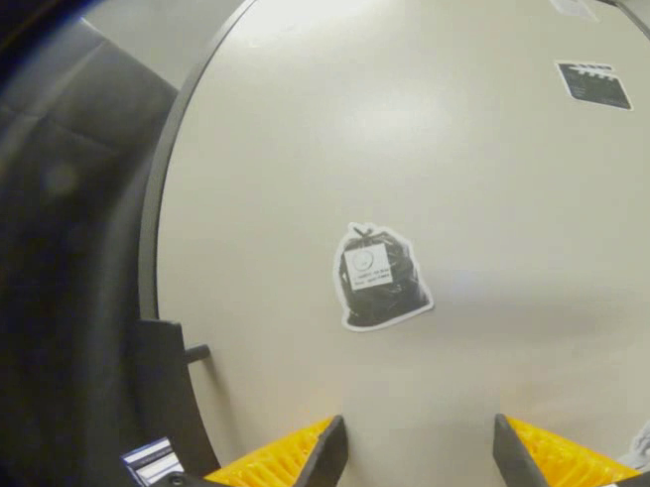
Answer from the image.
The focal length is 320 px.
the black bag near (x=379, y=278) depth value = 12.3 centimetres.
the black bag near (x=379, y=278) → the shoe cabinet door near (x=480, y=218) length = 4.8 centimetres.
point (x=448, y=479) to point (x=454, y=377) straight line = 5.7 centimetres.
true distance point (x=451, y=297) to point (x=342, y=226) = 5.4 centimetres.
